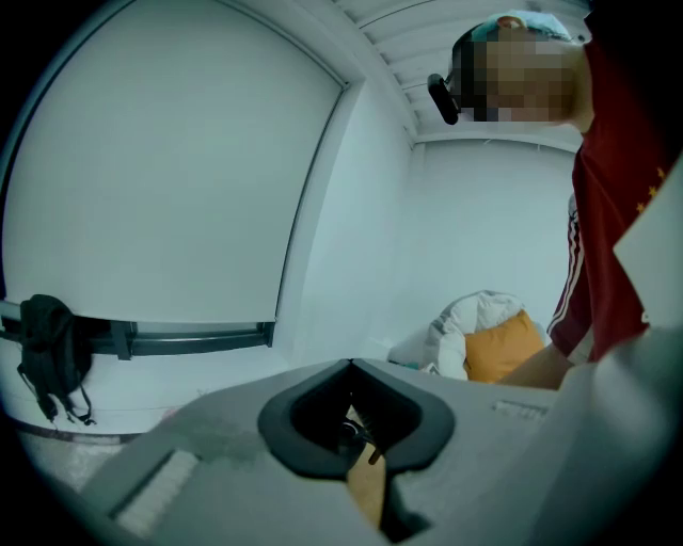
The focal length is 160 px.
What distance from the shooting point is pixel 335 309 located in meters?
1.10

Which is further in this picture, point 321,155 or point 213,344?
point 321,155

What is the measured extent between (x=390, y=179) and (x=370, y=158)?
33.0 centimetres

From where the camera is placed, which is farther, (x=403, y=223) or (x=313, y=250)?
(x=403, y=223)

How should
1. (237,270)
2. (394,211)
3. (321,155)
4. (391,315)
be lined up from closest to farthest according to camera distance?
(237,270) → (321,155) → (394,211) → (391,315)

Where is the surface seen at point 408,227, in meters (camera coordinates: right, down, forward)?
(0.662, -0.504, 1.570)

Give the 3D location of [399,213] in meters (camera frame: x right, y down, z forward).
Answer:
(0.569, -0.643, 1.550)

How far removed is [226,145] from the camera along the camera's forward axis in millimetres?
537

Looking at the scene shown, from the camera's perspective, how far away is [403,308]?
4.987 ft

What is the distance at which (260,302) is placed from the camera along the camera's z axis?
884 mm

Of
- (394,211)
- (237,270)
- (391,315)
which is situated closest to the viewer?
(237,270)

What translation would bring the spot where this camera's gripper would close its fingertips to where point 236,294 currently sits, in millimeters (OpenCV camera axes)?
(-582, 47, 652)

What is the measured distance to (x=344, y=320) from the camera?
120.1 centimetres

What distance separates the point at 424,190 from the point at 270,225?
156.1 cm

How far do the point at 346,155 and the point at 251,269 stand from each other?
2.913 ft

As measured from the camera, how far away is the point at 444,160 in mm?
1368

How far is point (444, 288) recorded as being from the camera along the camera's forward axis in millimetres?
1322

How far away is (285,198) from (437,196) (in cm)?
145.0

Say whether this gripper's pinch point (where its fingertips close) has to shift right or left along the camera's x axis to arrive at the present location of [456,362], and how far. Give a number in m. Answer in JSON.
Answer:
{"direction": "right", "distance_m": 0.623}

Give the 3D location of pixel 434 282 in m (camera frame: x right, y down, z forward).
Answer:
(0.839, 0.055, 1.380)

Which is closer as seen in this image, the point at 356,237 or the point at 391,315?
the point at 356,237

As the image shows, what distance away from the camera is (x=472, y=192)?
3.964 ft

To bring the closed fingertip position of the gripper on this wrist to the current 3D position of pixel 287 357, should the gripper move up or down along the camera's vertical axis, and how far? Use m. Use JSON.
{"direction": "down", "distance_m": 0.456}

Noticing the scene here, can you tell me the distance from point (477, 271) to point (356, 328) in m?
1.18

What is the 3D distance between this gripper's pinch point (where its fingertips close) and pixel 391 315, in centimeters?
158.7

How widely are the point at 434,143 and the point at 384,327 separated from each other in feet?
7.23

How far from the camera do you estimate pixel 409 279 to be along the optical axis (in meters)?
1.52
